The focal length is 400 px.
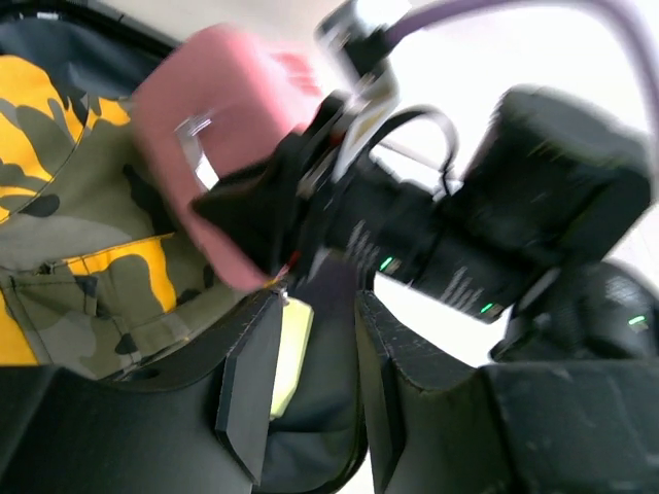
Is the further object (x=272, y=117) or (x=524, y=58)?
(x=524, y=58)

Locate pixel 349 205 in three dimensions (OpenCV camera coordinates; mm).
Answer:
(9, -24, 207)

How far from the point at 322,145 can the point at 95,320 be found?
23.4cm

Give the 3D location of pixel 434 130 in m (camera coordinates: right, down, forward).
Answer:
(0.192, -0.232, 0.760)

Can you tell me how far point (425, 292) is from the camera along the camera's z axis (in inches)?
8.55

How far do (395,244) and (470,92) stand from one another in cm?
60.3

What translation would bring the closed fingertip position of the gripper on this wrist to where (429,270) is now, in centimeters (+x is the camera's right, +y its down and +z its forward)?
(5.6, -0.7, 6.0)

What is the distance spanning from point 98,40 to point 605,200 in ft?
1.579

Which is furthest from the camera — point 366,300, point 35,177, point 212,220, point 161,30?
point 161,30

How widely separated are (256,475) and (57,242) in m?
0.287

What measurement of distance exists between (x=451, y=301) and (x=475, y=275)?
0.020 m

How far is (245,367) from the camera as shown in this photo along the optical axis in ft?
0.304

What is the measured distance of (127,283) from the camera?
33.1 centimetres

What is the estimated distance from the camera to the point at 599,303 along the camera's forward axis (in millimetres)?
185

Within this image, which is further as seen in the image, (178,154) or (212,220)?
(178,154)

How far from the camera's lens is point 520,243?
0.187 meters

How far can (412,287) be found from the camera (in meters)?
0.218

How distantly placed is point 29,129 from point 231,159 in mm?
157

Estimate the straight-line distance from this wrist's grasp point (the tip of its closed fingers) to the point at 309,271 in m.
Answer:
0.081

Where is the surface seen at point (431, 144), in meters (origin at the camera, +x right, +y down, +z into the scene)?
(0.195, -0.212, 0.787)

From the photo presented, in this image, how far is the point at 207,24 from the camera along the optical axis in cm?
60.1

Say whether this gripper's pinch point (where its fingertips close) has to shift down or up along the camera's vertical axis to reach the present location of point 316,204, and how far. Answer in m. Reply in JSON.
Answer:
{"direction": "up", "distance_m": 0.040}

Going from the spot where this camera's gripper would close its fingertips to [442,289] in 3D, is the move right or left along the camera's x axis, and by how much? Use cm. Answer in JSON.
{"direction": "right", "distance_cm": 6.4}

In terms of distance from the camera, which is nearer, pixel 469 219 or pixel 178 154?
pixel 469 219

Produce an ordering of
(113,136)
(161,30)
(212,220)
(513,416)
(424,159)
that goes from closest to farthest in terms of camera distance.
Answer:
(513,416), (212,220), (113,136), (161,30), (424,159)

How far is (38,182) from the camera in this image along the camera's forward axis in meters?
0.313

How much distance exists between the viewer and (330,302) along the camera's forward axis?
1.439 ft
